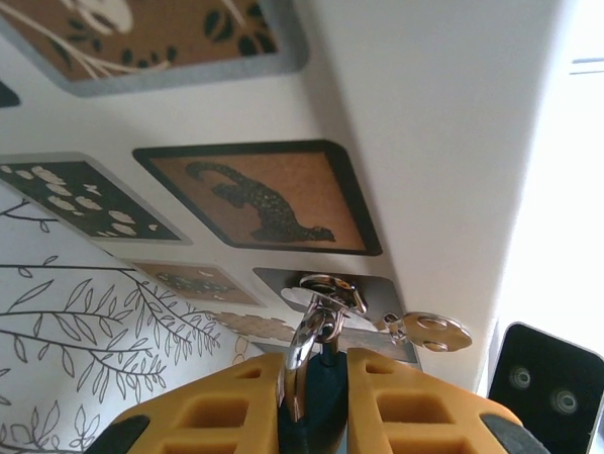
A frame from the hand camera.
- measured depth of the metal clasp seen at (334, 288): 77 millimeters
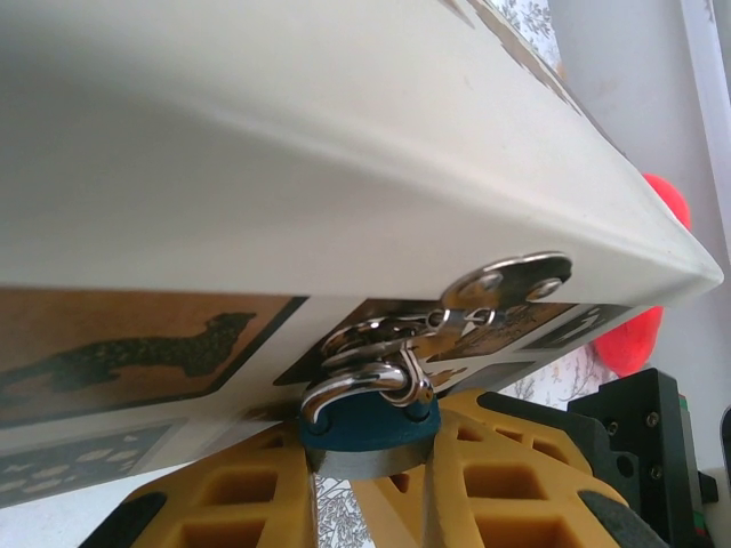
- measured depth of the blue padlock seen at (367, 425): 82 millimeters
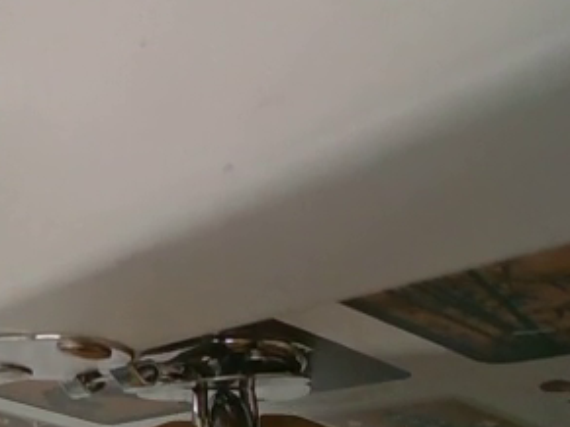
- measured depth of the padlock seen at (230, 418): 87 millimeters
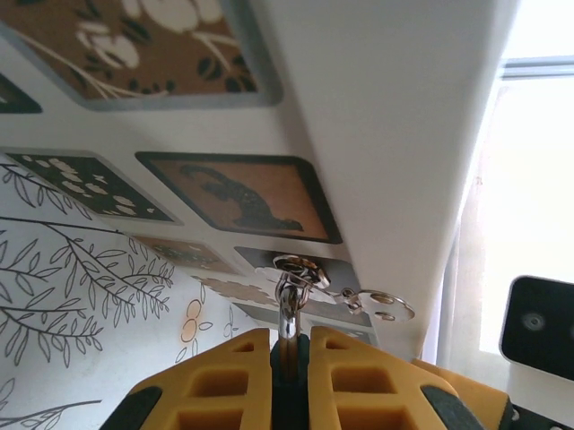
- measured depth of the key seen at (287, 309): 83 millimeters
